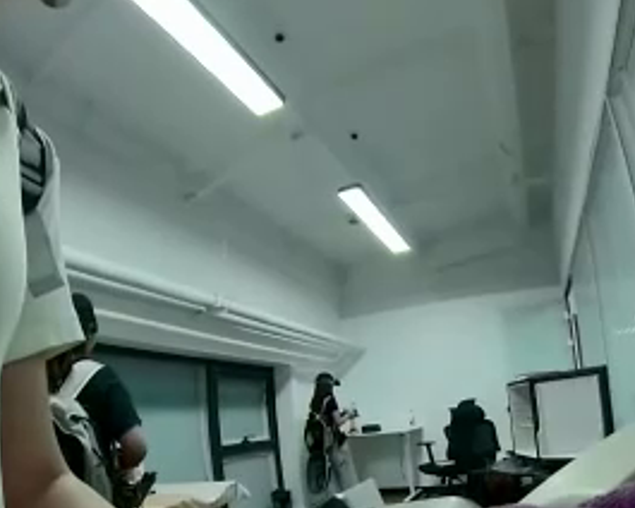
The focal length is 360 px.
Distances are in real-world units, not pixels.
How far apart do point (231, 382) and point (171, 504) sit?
7.379 feet

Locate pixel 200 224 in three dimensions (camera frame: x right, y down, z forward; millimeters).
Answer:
(-1080, -297, 3735)

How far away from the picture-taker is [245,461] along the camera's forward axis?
3.661 metres

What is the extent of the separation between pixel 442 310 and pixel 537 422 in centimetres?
319.4

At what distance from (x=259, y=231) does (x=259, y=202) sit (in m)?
0.327

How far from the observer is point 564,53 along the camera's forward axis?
202.3cm

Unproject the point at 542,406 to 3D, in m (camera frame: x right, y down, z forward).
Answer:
(1.010, 0.670, 1.350)

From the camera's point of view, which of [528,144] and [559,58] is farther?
[528,144]

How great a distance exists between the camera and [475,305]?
167.79 inches

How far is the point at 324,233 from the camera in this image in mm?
4792

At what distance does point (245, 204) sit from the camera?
167.70 inches

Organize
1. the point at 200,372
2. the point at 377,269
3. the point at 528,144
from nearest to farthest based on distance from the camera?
1. the point at 528,144
2. the point at 200,372
3. the point at 377,269

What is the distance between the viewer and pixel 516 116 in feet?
9.306

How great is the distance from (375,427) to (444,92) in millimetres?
3711

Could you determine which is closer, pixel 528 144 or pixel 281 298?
pixel 528 144

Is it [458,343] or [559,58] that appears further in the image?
[458,343]

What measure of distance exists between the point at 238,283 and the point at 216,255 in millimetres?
362

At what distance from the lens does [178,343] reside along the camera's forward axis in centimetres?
321.7

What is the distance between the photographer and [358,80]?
2.903 metres

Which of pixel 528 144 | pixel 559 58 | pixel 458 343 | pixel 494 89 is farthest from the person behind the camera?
pixel 458 343

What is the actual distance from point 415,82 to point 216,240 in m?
2.241

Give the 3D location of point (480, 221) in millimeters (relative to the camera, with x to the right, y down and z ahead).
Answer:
(2030, -517, 4570)

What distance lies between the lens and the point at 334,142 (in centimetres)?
332.8
